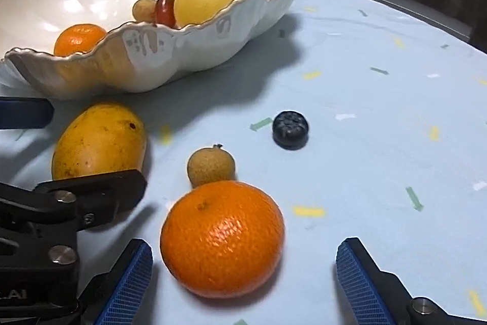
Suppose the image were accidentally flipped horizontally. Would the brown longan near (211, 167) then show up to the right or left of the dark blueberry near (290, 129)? right
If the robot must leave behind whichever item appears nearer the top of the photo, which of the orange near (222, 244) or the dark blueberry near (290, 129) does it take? the orange
